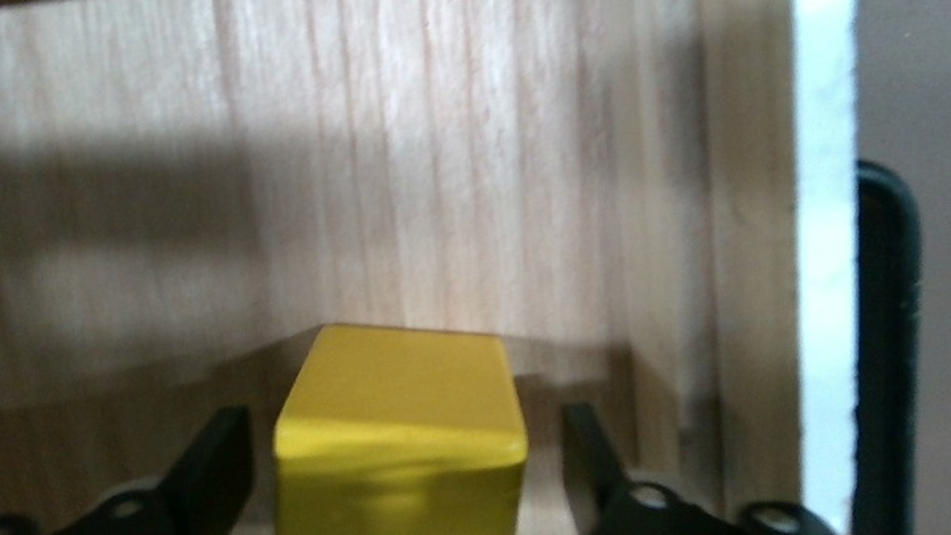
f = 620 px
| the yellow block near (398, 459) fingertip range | 4.7 centimeters |
